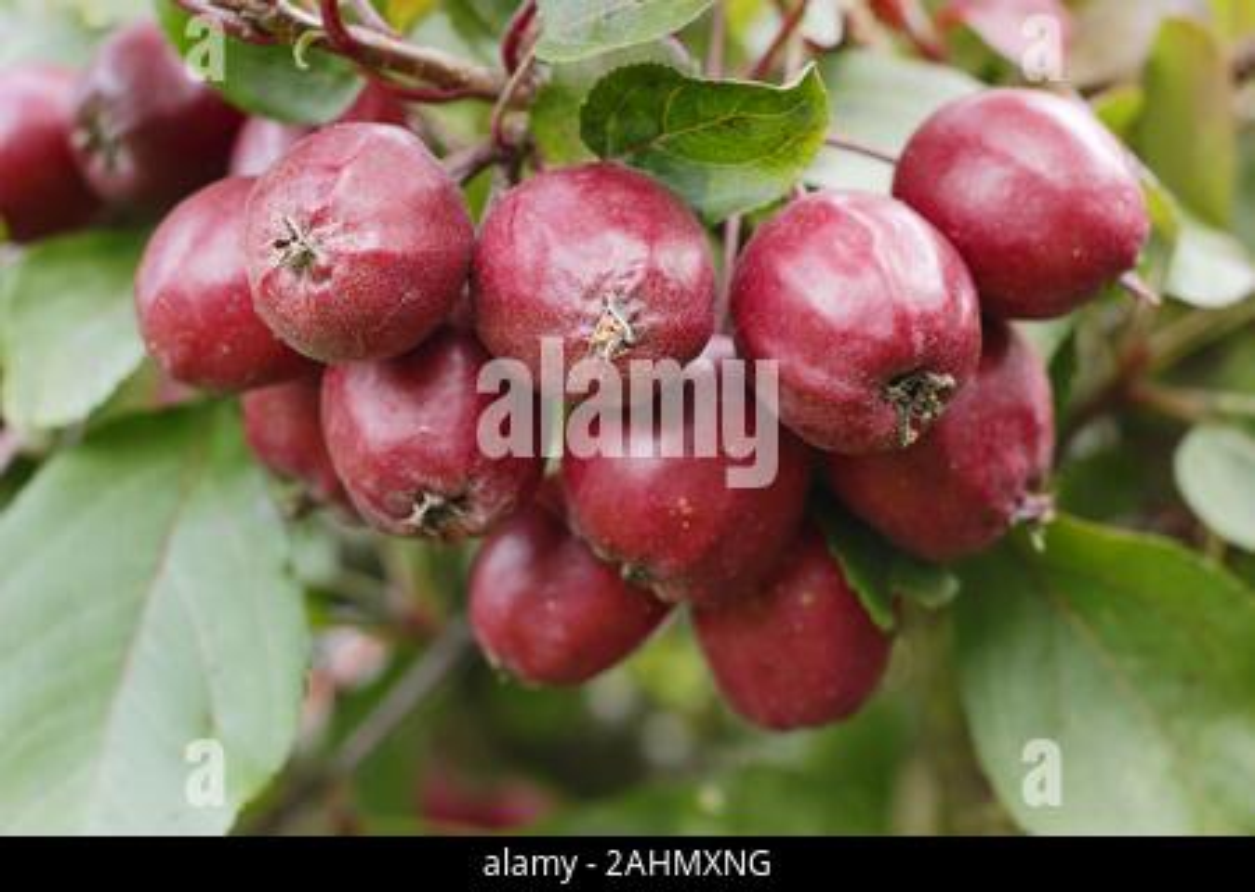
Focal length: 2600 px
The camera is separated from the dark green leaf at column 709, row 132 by 38.3 centimeters.
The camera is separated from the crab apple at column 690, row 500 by 38.4 centimeters.
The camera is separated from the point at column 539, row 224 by 36.4 centimeters.
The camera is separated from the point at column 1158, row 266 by 46.0 centimeters.
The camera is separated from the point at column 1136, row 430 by 55.1 centimeters.
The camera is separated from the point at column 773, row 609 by 41.3 centimeters.
